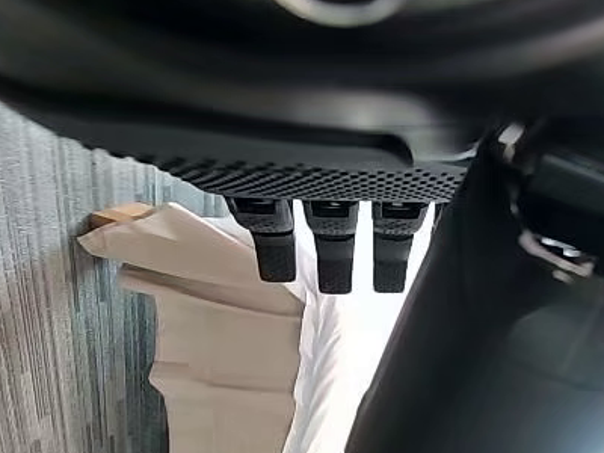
camera depth of the point at (236, 165)	3.4 inches.
the point at (225, 275) / the point at (236, 165) distance	38.6 inches.
lens-to-point at (266, 360) distance	42.3 inches.
the point at (245, 345) depth	42.7 inches.
